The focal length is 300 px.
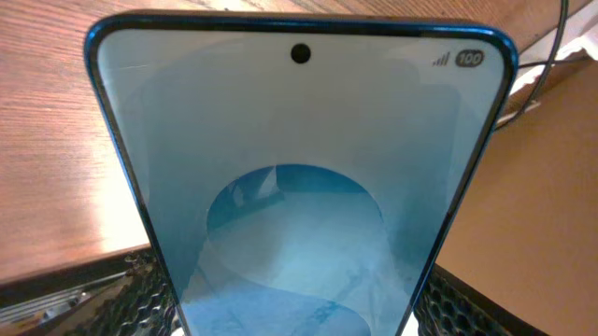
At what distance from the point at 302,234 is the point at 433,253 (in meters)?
0.033

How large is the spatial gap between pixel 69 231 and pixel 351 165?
10.78 inches

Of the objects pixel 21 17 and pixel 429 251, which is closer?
pixel 429 251

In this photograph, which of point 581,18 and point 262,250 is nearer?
point 262,250

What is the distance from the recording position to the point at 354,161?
0.061 m

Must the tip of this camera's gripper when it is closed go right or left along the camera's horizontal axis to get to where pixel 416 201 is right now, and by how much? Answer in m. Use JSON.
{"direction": "right", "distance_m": 0.027}

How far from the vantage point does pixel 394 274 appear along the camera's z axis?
0.080 meters

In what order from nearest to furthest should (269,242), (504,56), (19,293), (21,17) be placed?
(504,56)
(269,242)
(21,17)
(19,293)

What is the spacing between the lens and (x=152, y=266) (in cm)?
8.9

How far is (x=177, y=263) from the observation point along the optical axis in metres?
0.077

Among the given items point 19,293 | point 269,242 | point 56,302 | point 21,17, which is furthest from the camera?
point 56,302

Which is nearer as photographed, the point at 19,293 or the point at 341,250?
the point at 341,250

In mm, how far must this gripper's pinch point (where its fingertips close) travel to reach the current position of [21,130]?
151

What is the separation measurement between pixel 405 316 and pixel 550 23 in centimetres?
40.4

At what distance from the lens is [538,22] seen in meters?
0.316

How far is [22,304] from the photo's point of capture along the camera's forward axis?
0.292m

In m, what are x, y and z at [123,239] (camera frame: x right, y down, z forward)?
(-0.180, 0.072, 0.307)

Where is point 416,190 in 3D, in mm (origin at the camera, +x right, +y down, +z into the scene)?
(25, 5, 65)

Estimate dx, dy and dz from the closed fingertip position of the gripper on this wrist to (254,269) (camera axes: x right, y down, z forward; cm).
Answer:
(-1.1, -0.8, -1.8)

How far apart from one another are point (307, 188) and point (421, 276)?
0.139 feet

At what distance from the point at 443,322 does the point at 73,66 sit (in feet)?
0.554

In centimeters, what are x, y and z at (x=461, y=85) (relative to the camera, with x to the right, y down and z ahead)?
(2.8, -1.5, 5.3)

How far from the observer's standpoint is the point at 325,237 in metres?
0.072

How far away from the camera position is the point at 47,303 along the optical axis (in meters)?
0.308

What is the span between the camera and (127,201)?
0.246m

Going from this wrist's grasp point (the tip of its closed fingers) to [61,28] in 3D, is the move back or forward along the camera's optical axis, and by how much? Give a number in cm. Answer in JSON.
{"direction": "forward", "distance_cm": 1.9}
